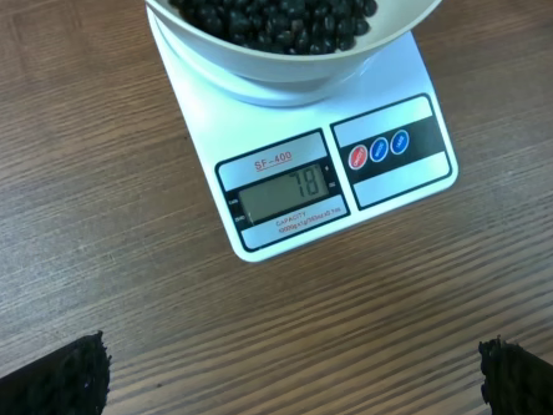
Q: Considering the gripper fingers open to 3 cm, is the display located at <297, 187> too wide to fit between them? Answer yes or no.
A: no
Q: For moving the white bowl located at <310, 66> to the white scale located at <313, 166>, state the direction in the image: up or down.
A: down
